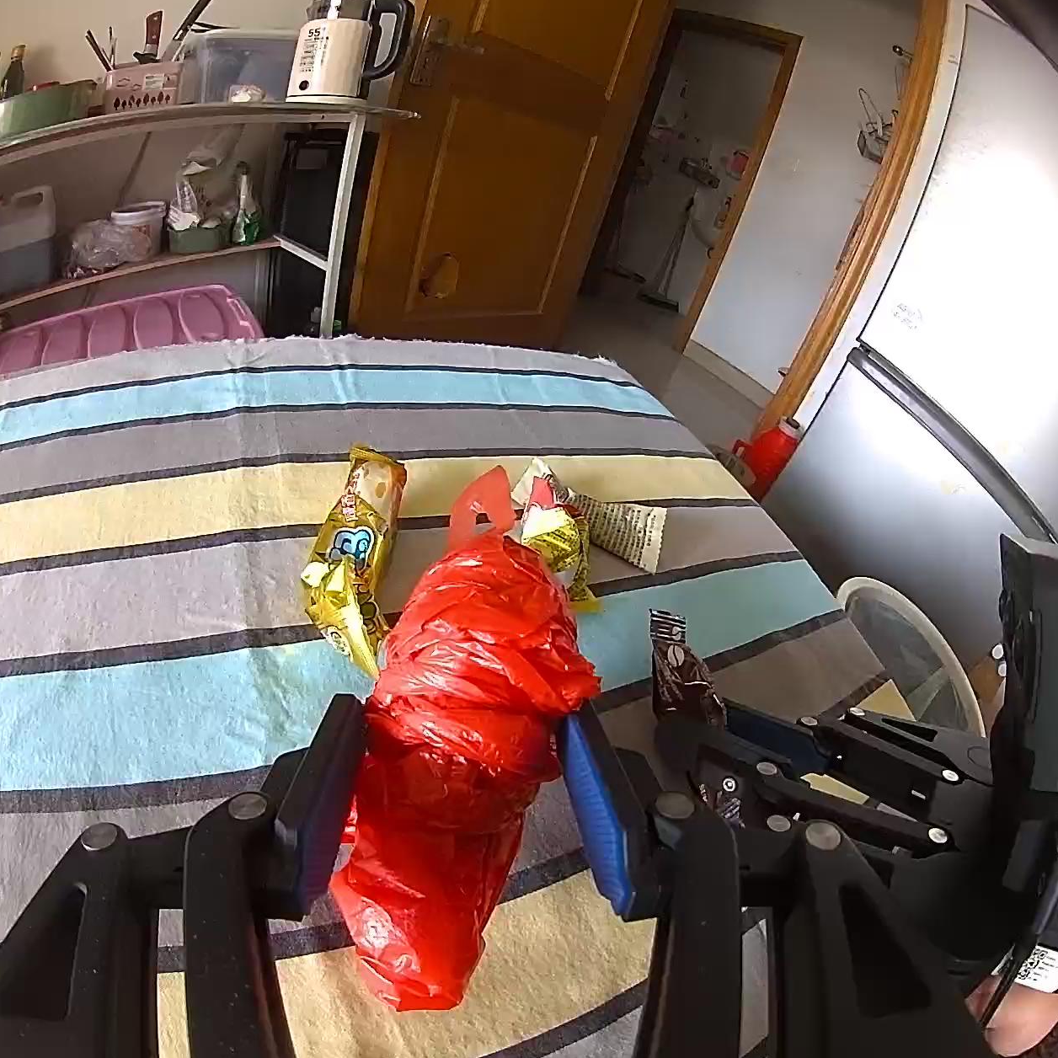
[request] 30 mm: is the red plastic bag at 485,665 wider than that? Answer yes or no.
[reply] yes
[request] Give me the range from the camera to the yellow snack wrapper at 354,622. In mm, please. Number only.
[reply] 144
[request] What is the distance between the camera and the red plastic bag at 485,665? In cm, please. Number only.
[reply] 10.2
